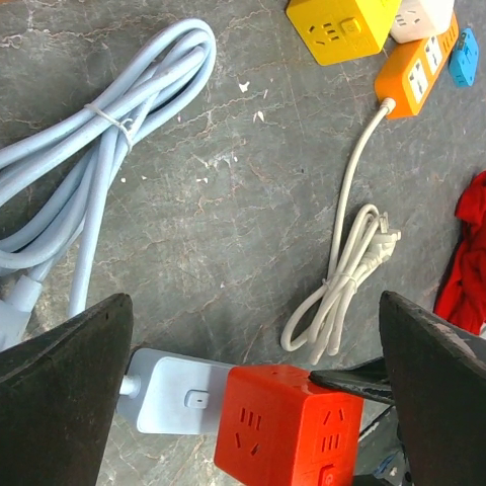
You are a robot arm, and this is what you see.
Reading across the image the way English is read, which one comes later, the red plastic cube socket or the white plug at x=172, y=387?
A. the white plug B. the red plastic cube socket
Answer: B. the red plastic cube socket
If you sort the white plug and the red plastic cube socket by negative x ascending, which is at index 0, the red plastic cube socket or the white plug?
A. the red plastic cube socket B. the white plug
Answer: A. the red plastic cube socket
